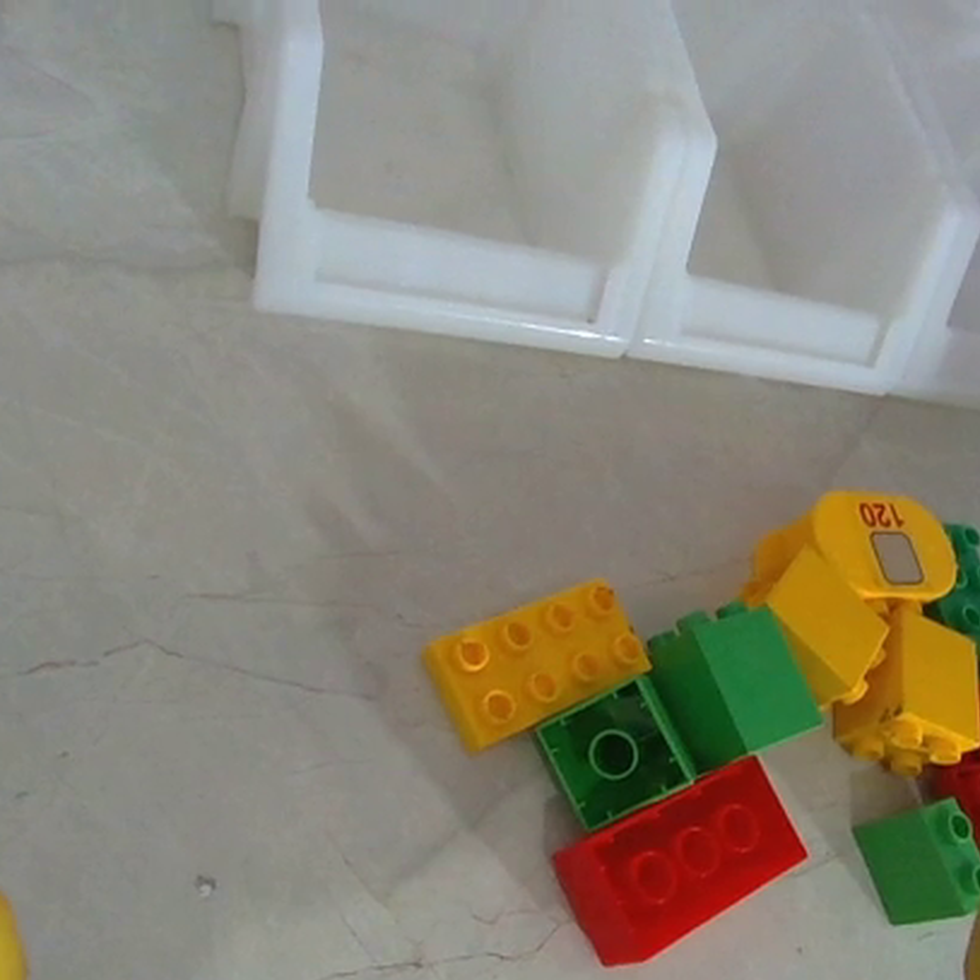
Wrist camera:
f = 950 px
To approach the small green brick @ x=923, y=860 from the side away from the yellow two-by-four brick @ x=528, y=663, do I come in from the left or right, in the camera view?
Right
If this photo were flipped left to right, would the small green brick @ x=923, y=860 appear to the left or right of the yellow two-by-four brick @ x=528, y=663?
Left
